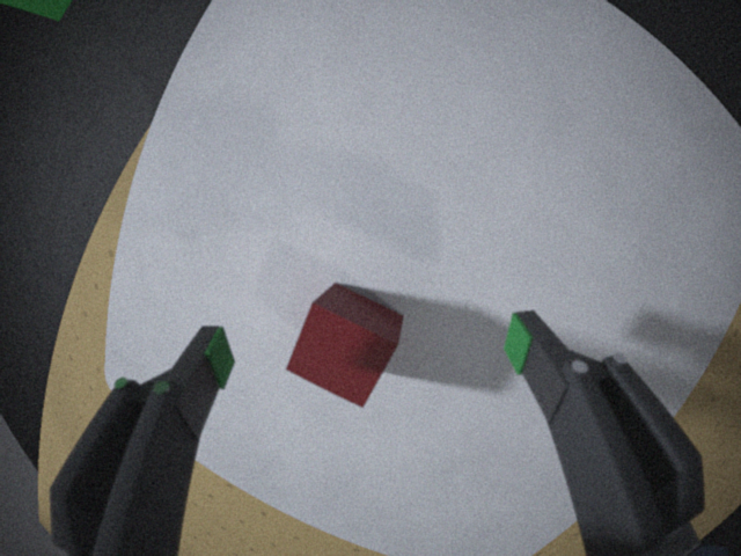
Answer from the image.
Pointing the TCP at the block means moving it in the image down.
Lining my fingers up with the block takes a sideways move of 0.8 centimetres left.
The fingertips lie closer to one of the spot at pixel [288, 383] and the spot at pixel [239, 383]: the spot at pixel [288, 383].
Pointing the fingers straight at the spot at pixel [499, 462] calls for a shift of 7.5 centimetres right and 10.2 centimetres down.
